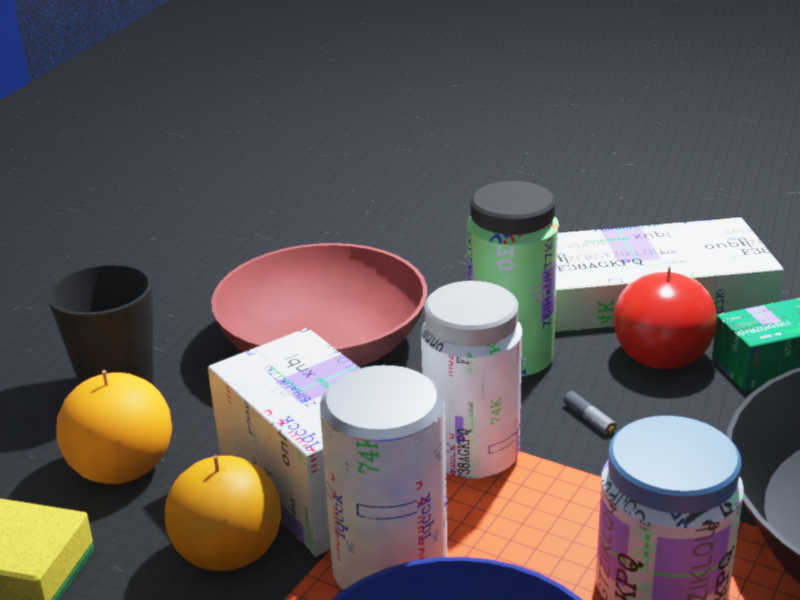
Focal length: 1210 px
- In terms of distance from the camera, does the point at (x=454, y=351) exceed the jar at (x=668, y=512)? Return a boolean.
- true
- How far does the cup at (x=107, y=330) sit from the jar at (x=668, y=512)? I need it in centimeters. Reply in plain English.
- ~39.7 cm
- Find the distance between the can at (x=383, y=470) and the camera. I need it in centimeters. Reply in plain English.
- That's 62.2 cm.
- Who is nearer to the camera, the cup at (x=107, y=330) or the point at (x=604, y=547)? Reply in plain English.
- The point at (x=604, y=547) is nearer.
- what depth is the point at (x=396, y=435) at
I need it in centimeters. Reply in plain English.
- Estimated at 61.3 cm.
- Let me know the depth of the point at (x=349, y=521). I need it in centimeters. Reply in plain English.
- It's about 64.7 cm away.
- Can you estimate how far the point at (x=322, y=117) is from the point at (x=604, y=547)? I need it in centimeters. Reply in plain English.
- They're about 77.2 cm apart.
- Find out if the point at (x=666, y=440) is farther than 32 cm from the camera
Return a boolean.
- true
